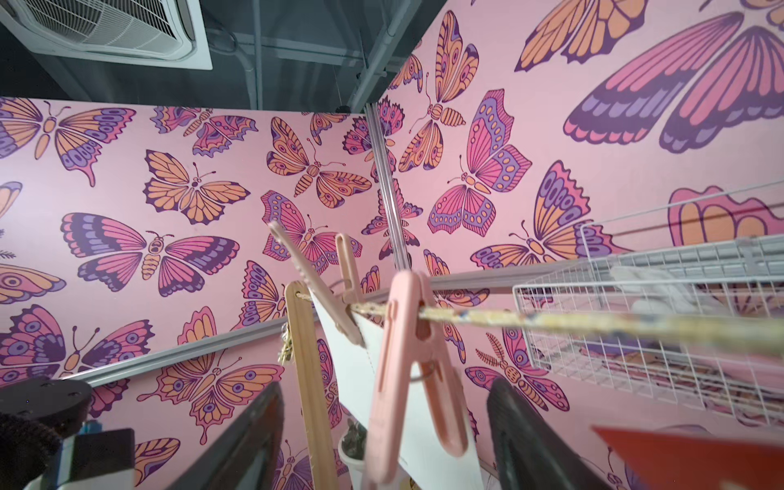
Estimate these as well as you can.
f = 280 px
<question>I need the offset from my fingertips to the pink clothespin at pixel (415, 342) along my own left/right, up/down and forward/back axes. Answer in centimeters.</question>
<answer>0.9 cm to the right, 2.2 cm up and 0.2 cm forward, relative to the hand.</answer>
